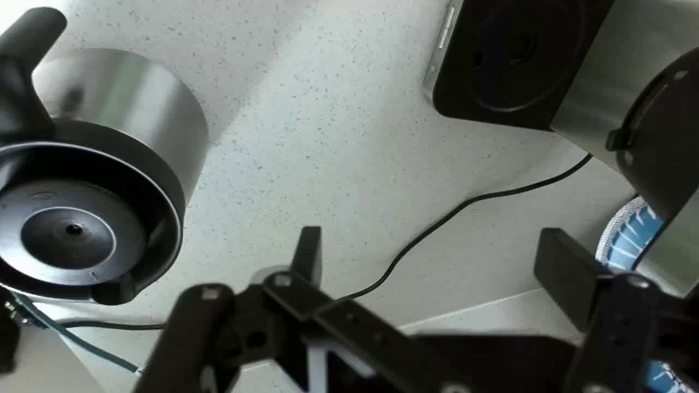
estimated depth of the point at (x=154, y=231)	11.6 in
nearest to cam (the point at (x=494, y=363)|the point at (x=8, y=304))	The point at (x=494, y=363)
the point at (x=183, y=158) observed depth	12.8 in
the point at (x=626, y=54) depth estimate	16.0 in
